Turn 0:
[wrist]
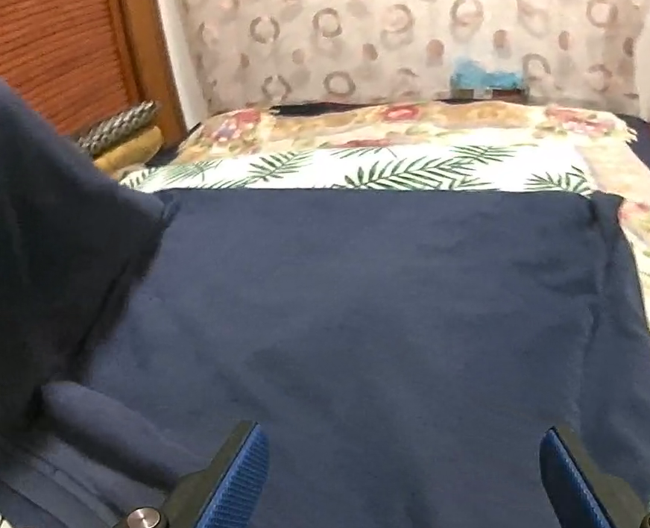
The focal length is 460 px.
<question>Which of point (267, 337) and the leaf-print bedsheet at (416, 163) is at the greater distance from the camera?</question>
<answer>The leaf-print bedsheet at (416, 163).</answer>
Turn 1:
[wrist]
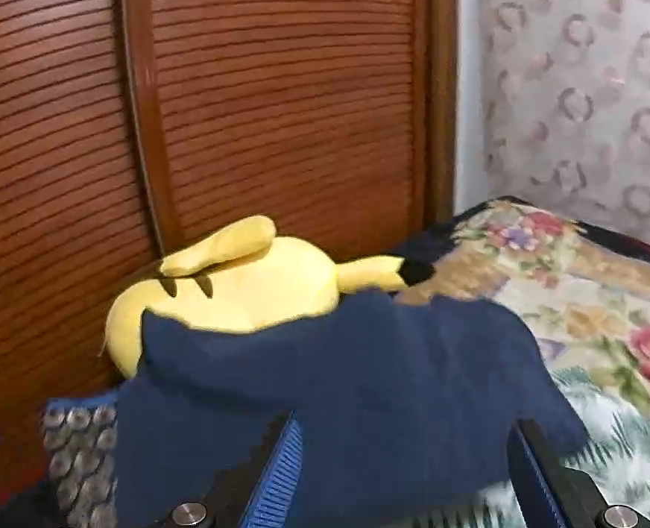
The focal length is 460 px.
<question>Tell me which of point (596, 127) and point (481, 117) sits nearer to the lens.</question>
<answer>Point (596, 127).</answer>
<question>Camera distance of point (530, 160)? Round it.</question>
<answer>1.84 meters.</answer>
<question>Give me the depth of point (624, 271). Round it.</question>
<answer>0.97 meters.</answer>
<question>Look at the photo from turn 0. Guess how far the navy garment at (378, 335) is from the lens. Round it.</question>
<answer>0.23 meters.</answer>
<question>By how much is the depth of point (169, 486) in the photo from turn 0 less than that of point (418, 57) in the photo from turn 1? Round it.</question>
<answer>0.85 meters.</answer>
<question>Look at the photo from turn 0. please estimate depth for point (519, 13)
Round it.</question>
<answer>1.69 meters.</answer>
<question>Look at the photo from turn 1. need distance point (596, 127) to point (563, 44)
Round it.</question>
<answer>0.37 meters.</answer>
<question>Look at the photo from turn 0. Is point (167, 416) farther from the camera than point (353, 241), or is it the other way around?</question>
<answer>Point (353, 241).</answer>
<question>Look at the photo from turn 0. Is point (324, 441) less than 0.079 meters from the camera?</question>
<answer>No.</answer>
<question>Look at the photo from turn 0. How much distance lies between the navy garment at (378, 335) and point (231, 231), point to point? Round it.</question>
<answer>0.18 meters.</answer>
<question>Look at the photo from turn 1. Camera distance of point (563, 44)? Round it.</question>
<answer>1.53 meters.</answer>
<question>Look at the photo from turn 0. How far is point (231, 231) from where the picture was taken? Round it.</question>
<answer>0.36 meters.</answer>
